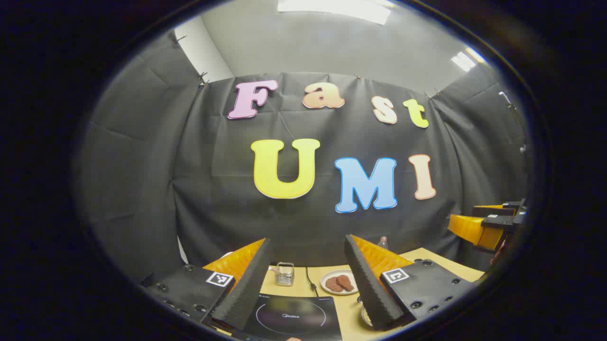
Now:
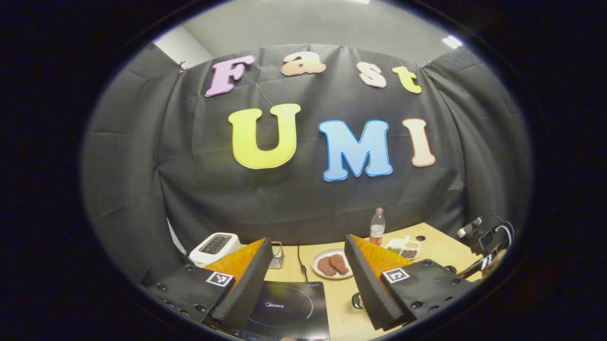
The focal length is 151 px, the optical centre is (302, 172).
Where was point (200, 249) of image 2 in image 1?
hidden
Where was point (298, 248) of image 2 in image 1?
[306, 269]
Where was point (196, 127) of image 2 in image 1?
[217, 148]
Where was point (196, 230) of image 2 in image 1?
[207, 247]
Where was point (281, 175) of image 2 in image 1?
[297, 205]
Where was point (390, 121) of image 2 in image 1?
[398, 157]
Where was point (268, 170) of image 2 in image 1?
[286, 200]
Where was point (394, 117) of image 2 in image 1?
[402, 154]
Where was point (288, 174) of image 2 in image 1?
[303, 204]
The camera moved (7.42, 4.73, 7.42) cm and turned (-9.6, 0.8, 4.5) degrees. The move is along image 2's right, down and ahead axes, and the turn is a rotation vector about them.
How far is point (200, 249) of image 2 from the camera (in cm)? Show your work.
In image 1: hidden, so can't triangulate
Depth by eye: about 40.0 cm
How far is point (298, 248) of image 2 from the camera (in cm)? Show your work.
In image 1: (306, 269)
Lens distortion: too large to triangulate
Depth by eye: about 67.2 cm
